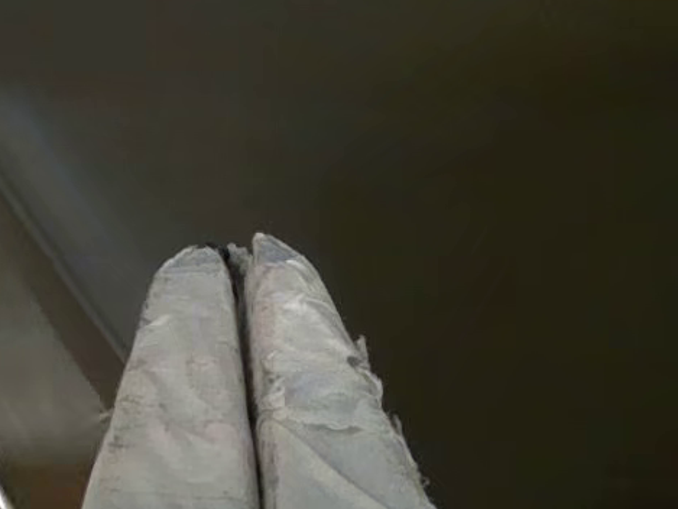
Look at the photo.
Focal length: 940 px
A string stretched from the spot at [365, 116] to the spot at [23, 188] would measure 5 inches.
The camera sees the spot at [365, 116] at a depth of 15 inches.
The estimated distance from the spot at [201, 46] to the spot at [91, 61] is 2 inches.
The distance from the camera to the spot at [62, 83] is 14 inches.
